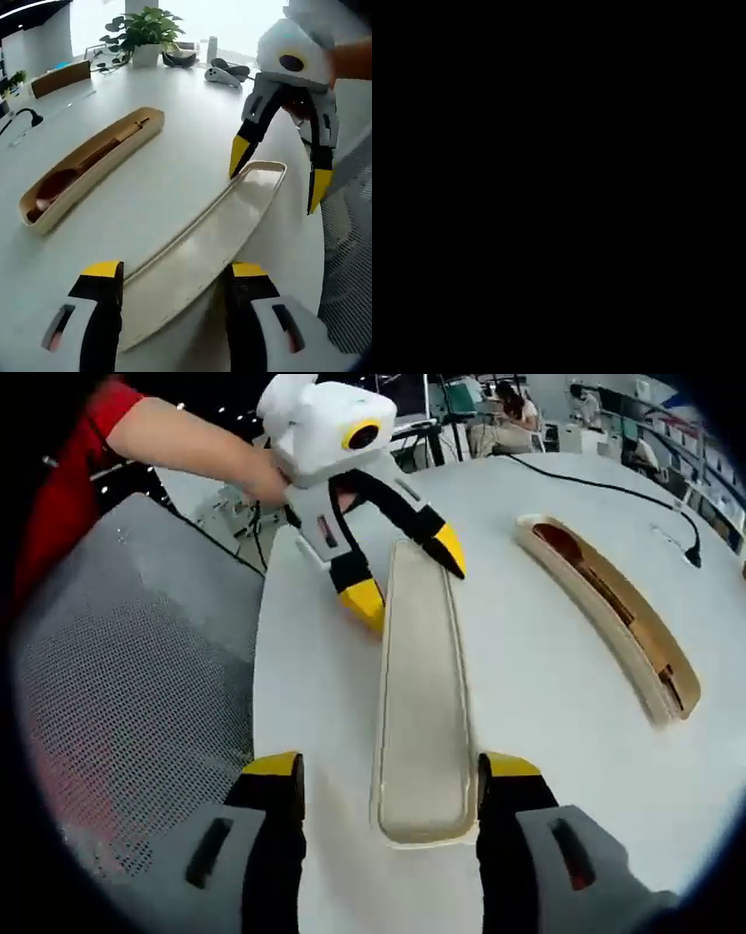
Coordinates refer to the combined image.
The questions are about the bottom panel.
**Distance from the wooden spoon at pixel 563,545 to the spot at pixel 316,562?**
Around 213 mm.

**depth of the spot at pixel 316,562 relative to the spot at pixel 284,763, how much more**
Around 60 mm.

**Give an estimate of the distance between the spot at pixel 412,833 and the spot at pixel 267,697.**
Around 151 mm.

